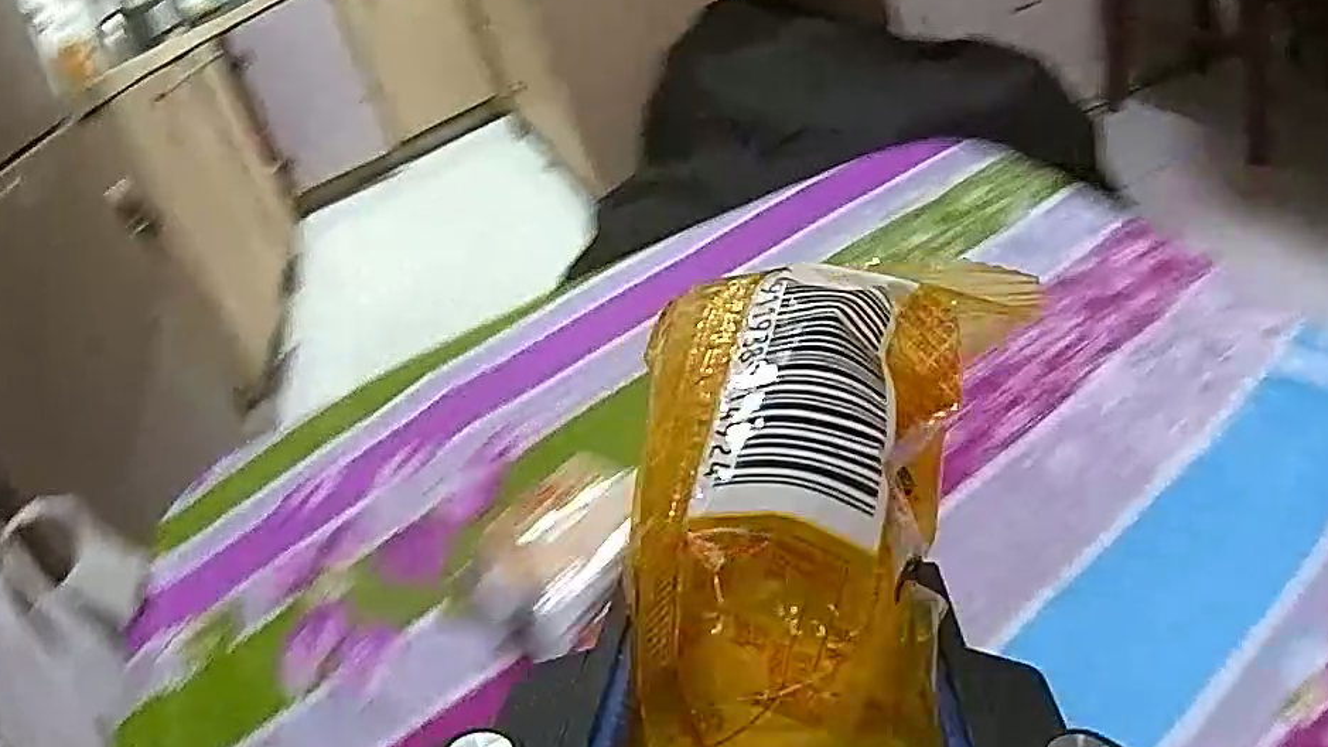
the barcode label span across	0.9 inches
